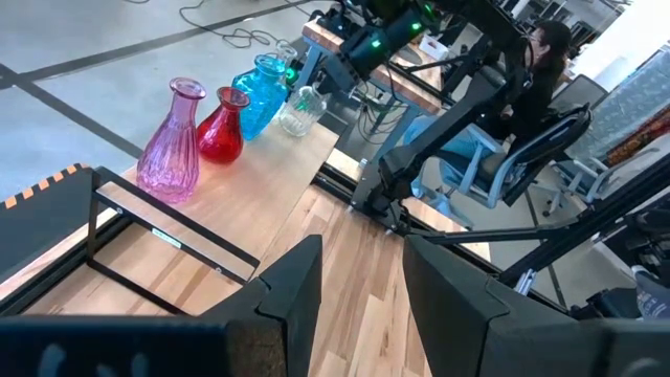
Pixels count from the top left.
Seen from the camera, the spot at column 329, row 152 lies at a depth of 2.1 feet.
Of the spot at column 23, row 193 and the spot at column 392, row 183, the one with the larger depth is the spot at column 23, row 193.
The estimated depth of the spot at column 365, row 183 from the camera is 2.8 feet.
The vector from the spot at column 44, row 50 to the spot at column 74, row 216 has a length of 4.1 feet.
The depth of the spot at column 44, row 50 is 6.3 feet.
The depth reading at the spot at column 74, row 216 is 4.3 feet.
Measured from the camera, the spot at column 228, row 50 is 9.8 feet away.
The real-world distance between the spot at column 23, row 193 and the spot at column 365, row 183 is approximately 4.5 feet.
